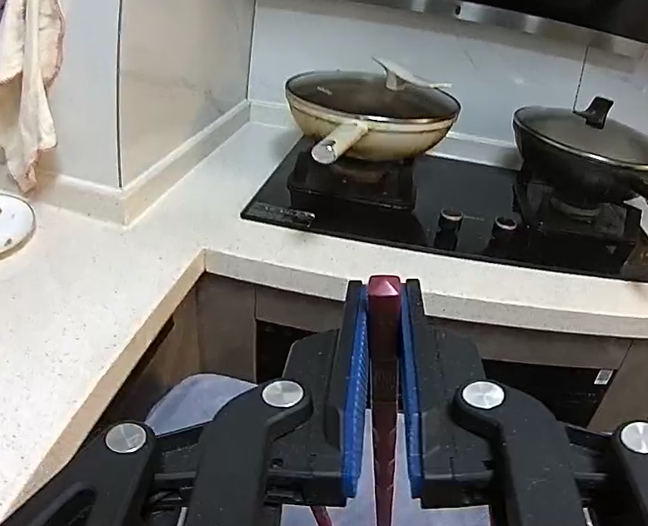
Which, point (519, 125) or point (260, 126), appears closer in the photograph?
point (519, 125)

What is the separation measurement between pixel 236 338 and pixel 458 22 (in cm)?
81.2

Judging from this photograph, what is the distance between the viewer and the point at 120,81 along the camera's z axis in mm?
647

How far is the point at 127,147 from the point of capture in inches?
28.10

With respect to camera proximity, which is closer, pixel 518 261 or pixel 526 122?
pixel 518 261

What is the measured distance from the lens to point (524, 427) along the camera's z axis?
7.2 cm

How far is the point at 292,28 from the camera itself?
1.103 meters

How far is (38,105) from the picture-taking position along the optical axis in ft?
2.067

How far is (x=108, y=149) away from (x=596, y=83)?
104.1 centimetres

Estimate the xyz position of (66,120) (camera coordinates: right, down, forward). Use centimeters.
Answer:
(-39.5, -19.5, 68.4)

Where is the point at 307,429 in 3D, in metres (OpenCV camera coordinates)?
(-0.003, 0.028, 0.082)

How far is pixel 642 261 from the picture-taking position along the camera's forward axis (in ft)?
2.557

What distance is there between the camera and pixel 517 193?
0.978m

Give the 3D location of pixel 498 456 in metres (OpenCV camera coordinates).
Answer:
(0.024, 0.030, 0.069)

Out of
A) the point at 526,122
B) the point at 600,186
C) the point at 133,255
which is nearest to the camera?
the point at 133,255

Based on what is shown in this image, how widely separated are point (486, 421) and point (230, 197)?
0.824 metres

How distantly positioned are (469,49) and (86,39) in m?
0.817

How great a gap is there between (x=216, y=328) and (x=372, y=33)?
0.729m

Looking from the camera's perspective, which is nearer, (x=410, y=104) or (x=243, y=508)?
(x=243, y=508)

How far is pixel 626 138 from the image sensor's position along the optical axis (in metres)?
0.776

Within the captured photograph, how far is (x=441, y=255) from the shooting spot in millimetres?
778

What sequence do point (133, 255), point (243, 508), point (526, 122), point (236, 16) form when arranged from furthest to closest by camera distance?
point (236, 16)
point (526, 122)
point (133, 255)
point (243, 508)

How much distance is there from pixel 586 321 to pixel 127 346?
0.610 metres
